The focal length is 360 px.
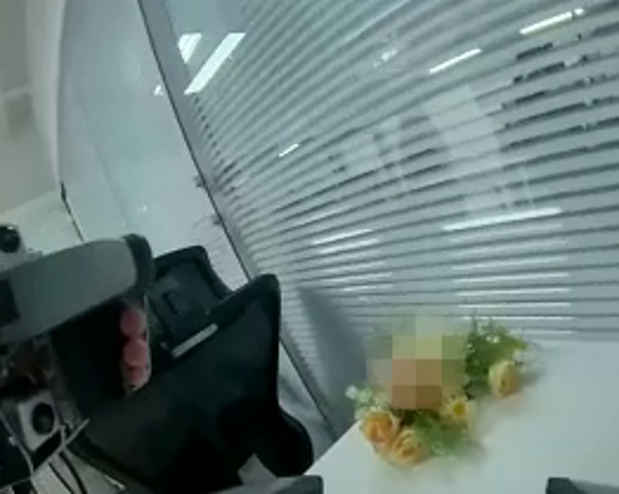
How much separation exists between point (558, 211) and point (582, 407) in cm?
24.3

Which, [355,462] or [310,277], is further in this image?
[310,277]

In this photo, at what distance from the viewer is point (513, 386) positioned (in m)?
0.337

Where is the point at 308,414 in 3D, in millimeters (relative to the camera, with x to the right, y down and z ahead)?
(-25, 536, 1100)

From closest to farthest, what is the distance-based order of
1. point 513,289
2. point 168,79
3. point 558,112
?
point 558,112, point 513,289, point 168,79

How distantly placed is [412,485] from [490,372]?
0.515 ft

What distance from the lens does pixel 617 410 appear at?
230 millimetres

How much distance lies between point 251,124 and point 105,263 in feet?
2.231

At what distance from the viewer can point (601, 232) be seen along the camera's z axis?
1.095ft

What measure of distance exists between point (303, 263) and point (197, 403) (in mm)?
378

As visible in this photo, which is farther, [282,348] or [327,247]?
[282,348]

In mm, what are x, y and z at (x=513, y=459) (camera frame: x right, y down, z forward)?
(178, 196, 252)

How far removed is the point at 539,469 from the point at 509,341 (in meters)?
0.163

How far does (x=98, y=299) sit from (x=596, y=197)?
0.461m

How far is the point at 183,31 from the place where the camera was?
2.811 ft

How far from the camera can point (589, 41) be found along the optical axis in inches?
11.20

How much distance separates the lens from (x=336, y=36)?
53.6 centimetres

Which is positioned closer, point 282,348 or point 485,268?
point 485,268

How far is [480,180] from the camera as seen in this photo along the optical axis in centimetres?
44.2

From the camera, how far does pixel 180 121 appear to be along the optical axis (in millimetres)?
989

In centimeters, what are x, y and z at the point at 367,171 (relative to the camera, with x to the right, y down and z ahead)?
(9.1, -12.6, 59.1)

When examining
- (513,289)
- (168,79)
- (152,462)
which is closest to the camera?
(513,289)

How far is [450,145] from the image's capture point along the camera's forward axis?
46.0cm
